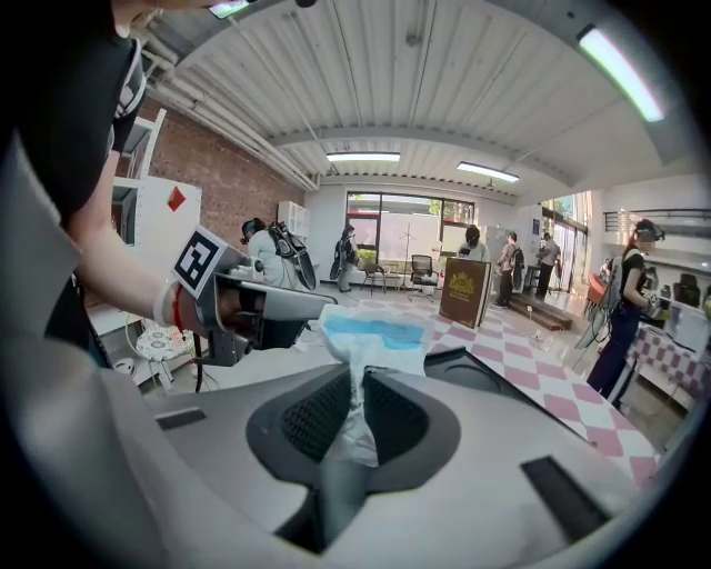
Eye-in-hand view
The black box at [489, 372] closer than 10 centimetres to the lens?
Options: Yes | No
No

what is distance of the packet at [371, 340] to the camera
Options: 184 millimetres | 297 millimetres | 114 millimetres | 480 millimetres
114 millimetres

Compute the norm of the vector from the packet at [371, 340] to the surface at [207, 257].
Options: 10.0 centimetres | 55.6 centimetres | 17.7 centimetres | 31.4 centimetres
17.7 centimetres

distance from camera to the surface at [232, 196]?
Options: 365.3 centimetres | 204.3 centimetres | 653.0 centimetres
204.3 centimetres

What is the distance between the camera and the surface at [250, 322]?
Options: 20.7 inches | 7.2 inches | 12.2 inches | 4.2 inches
7.2 inches

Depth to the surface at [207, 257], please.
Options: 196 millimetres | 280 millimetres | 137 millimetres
137 millimetres

